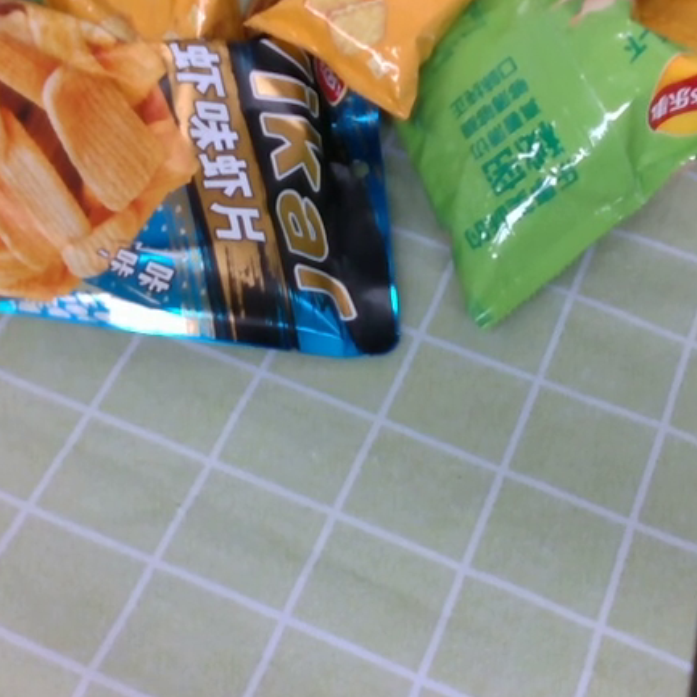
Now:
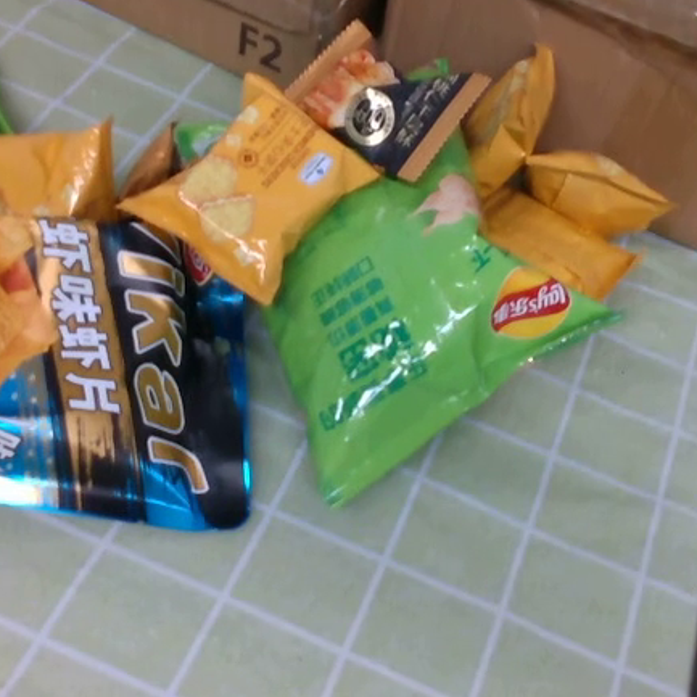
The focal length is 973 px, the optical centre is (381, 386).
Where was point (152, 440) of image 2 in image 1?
[298, 268]
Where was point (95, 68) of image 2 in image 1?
out of view
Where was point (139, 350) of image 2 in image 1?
[278, 176]
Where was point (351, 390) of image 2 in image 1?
[497, 205]
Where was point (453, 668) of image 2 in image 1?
[614, 483]
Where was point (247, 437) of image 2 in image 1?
[391, 261]
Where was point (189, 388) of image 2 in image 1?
[330, 214]
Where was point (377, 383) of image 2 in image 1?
[525, 196]
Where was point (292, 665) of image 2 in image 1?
[451, 482]
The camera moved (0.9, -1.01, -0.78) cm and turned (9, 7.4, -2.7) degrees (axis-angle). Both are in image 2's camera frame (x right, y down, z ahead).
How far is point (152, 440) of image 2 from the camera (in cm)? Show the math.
Match in image 1: (298, 268)
Lens distortion: small
Corrected for the turn = (298, 268) rotated by (-9, -7.4, 2.7) degrees = (172, 414)
Parallax in y = 414 - 440 = -26 px
Pixels from centre = 414 - 386 = 28 px
Depth = (focal length × move down - pixels from centre × move ahead) / parallax = (973 × (-1.01) - 28 × (-0.78)) / (-26) = (-982.73 - (-21.84)) / (-26) = -960.89 / (-26) = 37.0 cm
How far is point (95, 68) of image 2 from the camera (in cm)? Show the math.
Match in image 1: out of view, so can't triangulate
Depth ≈ 51.6 cm
